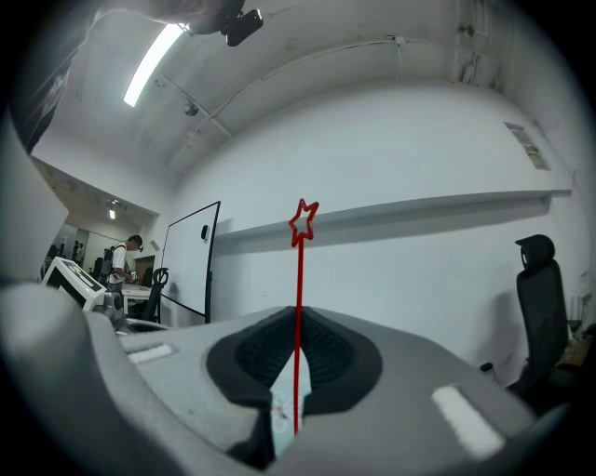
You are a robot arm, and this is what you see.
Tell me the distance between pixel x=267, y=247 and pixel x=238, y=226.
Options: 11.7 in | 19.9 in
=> 11.7 in
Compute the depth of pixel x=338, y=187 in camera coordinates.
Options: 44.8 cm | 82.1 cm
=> 82.1 cm
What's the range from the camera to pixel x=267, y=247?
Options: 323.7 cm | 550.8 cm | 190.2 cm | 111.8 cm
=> 111.8 cm
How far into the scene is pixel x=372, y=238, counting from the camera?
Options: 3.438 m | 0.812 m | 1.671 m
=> 0.812 m
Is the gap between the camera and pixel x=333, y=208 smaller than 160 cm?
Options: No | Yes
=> Yes
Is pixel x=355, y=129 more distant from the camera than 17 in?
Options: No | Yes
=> Yes
